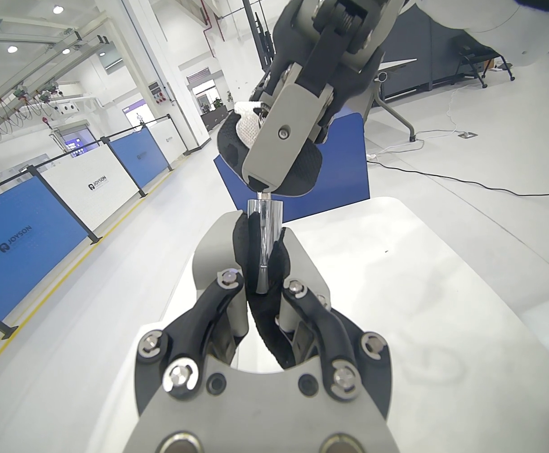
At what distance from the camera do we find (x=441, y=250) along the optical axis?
0.386 m

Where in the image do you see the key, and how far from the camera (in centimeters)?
(261, 194), 11.6 centimeters

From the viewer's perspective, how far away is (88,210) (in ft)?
9.697

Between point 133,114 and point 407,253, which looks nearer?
point 407,253

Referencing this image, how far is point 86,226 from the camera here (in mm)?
2879

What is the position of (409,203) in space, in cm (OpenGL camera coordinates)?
(91.5, 15.7, -147.9)

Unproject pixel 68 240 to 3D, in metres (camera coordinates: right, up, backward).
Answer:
(-2.799, -0.186, -2.667)

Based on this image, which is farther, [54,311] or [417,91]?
[417,91]

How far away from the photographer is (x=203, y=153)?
18.187 feet

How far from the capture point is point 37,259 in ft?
7.574

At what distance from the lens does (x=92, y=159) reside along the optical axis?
3.155 metres

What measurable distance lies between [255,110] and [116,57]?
6.898m

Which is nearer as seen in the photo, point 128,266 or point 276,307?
point 276,307

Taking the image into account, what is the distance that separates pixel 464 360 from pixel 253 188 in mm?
330

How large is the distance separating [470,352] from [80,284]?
2898mm

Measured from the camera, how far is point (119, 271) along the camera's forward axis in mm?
1987

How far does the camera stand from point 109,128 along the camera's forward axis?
5096 millimetres

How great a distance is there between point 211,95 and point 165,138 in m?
2.185
